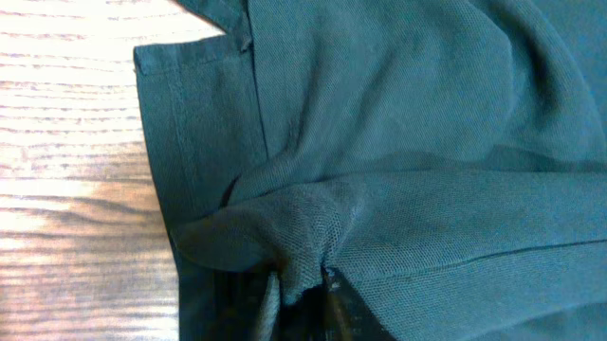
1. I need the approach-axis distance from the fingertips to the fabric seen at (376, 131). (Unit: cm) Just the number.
6.5
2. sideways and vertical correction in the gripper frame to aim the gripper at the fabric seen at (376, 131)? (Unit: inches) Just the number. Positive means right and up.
1.3, 1.0
